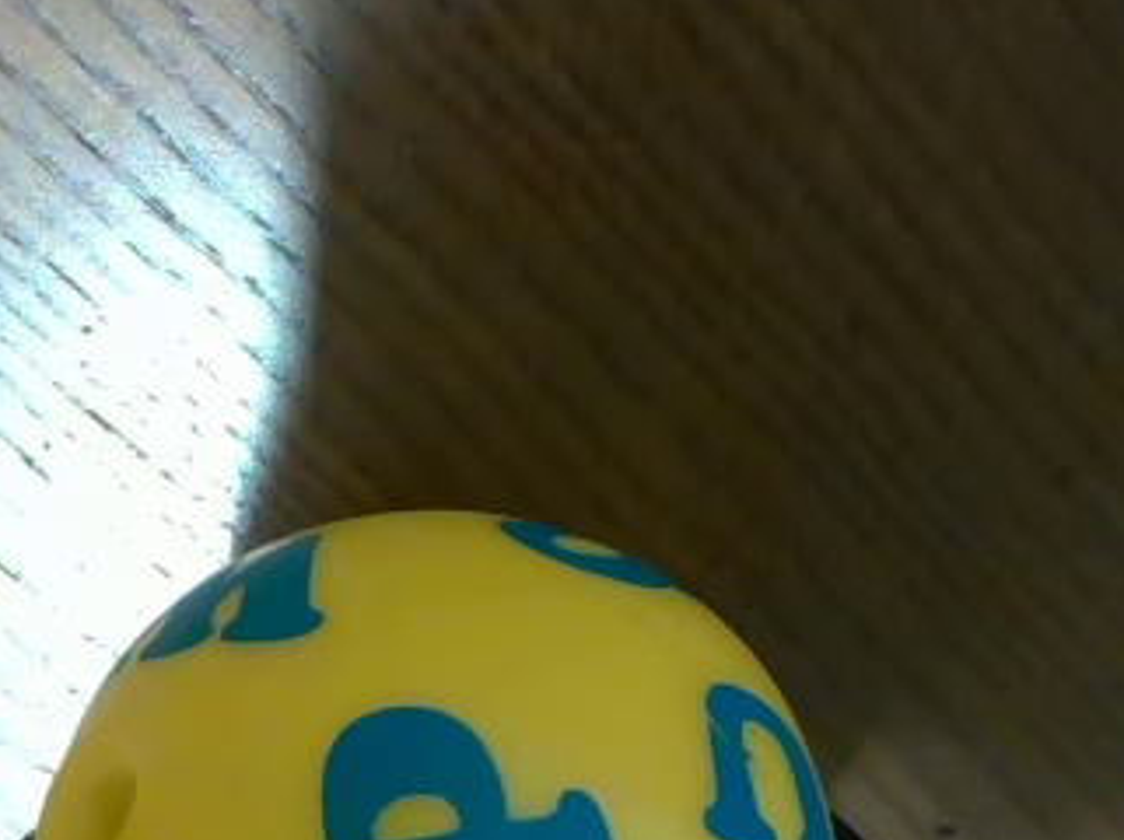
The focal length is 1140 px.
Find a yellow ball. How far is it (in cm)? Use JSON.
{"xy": [435, 827], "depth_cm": 5.9}
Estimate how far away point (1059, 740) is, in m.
0.11
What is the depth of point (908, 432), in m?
0.10
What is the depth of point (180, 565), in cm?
10.7
